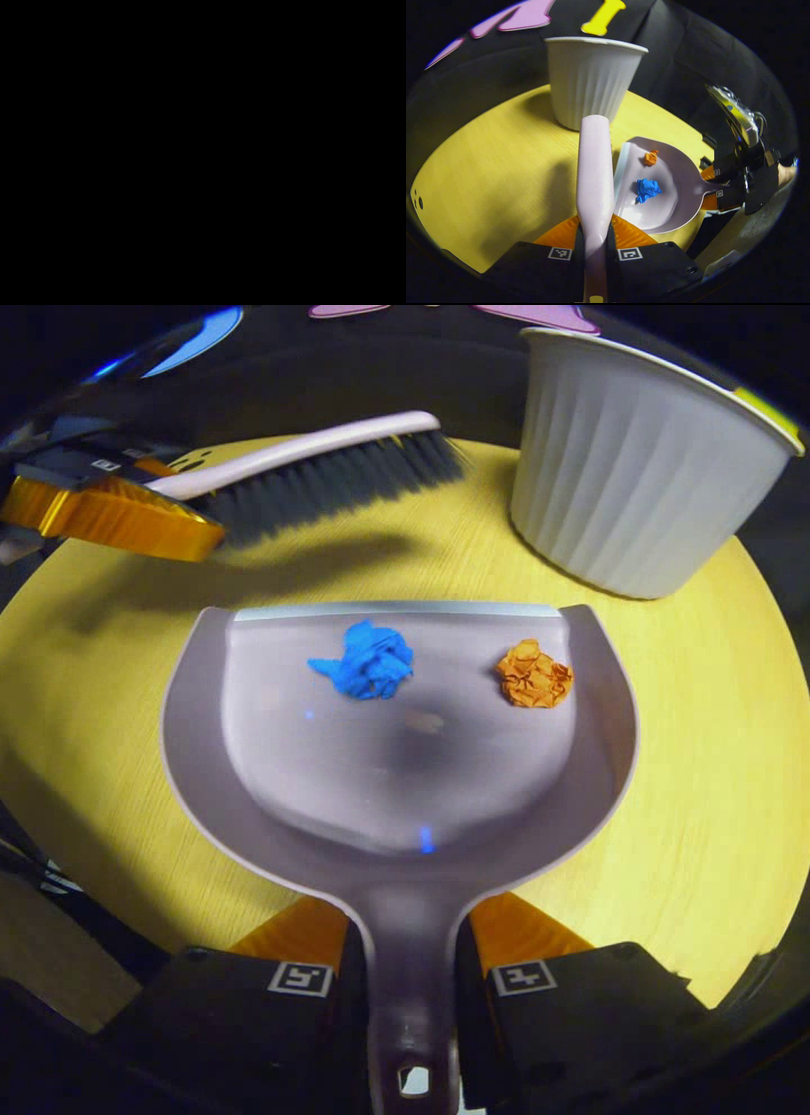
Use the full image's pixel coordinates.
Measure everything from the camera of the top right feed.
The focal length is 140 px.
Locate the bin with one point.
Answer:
(592, 79)

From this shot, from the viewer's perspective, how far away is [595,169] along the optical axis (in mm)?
123

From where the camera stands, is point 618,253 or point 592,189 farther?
point 592,189

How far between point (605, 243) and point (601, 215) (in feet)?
0.09

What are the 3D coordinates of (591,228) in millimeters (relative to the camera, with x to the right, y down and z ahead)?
(-12, 72, 94)

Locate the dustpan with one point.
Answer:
(661, 189)

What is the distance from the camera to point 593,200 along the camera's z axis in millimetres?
108

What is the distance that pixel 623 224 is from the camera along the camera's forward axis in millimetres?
111

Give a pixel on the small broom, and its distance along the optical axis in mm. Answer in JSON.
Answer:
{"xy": [594, 168], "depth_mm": 123}

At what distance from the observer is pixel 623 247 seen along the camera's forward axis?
75 millimetres

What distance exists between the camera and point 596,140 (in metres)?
0.14

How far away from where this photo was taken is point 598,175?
12.0cm

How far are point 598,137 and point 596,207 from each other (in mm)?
81

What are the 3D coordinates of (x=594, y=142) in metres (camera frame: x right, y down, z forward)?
(-0.014, -0.010, 0.139)

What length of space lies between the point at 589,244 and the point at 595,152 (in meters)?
0.10

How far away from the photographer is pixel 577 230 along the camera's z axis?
3.81 inches

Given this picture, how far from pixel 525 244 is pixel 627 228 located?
87 millimetres

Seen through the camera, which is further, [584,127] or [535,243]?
[584,127]

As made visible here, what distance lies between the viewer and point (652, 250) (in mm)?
63

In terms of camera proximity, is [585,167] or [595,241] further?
[585,167]
